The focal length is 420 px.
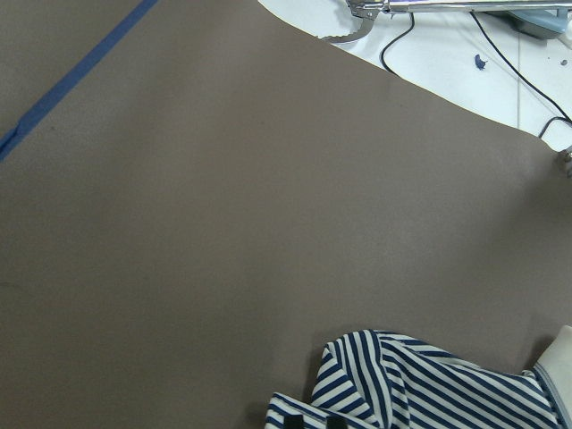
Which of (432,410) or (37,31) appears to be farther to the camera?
(37,31)

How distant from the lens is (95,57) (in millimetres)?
282

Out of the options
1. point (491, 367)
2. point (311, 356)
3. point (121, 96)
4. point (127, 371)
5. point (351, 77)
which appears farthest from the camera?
point (351, 77)

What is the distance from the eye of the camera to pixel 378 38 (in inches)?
22.32

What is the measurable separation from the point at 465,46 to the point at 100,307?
62.1cm

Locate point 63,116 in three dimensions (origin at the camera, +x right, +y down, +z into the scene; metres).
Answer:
(-0.136, -0.061, 0.253)

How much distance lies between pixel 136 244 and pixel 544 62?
0.706m

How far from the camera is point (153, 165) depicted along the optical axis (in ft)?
0.831

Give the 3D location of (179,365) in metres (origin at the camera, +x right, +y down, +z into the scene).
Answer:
(-0.052, 0.073, 0.203)

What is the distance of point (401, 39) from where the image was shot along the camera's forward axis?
22.86 inches

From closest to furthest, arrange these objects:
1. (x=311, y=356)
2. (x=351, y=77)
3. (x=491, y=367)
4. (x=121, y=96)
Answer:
(x=311, y=356)
(x=491, y=367)
(x=121, y=96)
(x=351, y=77)

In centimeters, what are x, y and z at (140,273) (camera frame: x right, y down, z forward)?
(-7.7, 3.0, 22.0)

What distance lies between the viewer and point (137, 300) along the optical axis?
213mm

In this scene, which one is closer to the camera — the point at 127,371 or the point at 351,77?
the point at 127,371

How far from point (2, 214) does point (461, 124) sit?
33.6cm

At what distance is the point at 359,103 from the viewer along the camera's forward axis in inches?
13.06

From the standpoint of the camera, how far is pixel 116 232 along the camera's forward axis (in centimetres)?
22.7

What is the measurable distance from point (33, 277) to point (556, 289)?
0.329 meters

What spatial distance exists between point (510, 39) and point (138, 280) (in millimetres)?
701

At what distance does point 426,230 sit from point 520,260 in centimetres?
7.5

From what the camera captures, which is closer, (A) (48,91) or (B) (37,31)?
(A) (48,91)

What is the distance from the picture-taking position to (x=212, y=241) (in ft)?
0.786

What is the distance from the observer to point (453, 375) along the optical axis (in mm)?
225
